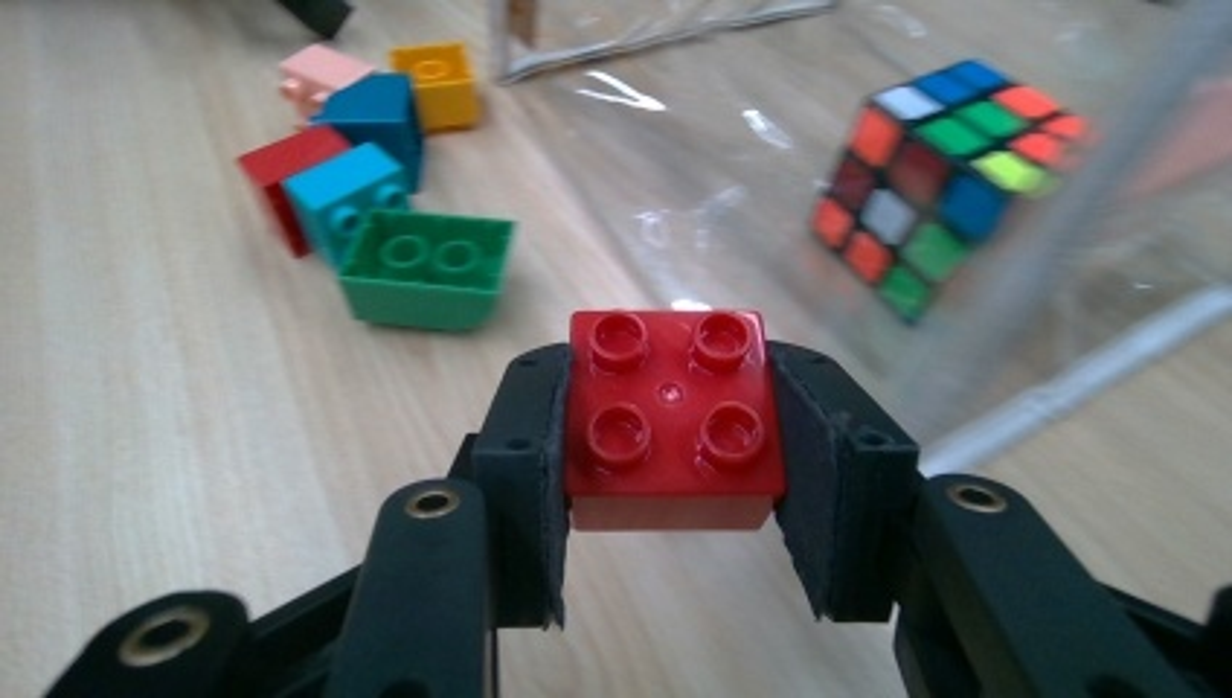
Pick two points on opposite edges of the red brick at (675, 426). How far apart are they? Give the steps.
True size ≈ 3.5 cm
Opposite edges: (675, 312), (675, 527)
Apparent size = 527 - 312 = 215 px
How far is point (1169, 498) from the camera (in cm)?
18.1
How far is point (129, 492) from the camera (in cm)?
16.6
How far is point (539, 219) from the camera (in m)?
0.238
